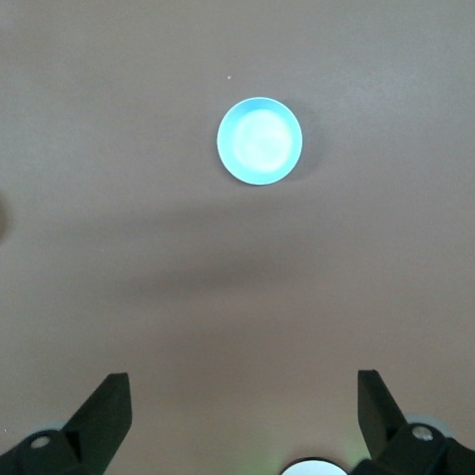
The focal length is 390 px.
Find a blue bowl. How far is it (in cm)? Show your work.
Pixel: (259, 140)
Opposite edges: (259, 97), (259, 184)
Size in the image = 184 - 97 = 87 px
Physical size: about 12.2 cm
Distance = focal length * physical size / size in the image = 390 * 12.2 / 87 = 54.7 cm
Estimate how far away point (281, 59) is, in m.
0.55
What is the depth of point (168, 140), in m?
0.59
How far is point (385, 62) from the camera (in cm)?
54.2
